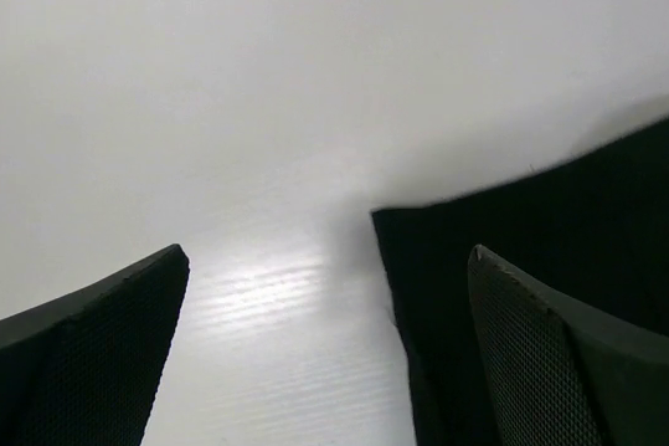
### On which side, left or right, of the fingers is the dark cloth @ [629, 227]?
Right, judging by the image.

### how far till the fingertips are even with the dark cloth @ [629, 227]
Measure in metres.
Something like 0.072 m.

